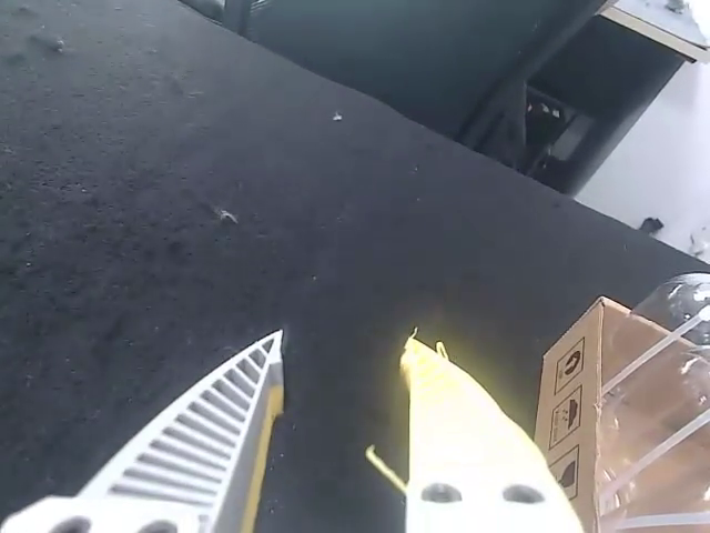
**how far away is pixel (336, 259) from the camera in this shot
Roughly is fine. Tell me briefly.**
Pixel (336, 259) is at a depth of 28 cm.

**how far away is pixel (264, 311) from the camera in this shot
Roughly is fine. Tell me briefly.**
Pixel (264, 311) is at a depth of 24 cm.

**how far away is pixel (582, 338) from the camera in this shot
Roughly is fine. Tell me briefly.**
Pixel (582, 338) is at a depth of 25 cm.

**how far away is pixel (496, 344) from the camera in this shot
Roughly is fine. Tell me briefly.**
Pixel (496, 344) is at a depth of 28 cm.

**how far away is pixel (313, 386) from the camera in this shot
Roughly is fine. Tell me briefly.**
Pixel (313, 386) is at a depth of 22 cm.

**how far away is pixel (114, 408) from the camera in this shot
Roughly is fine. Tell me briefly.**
Pixel (114, 408) is at a depth of 19 cm.

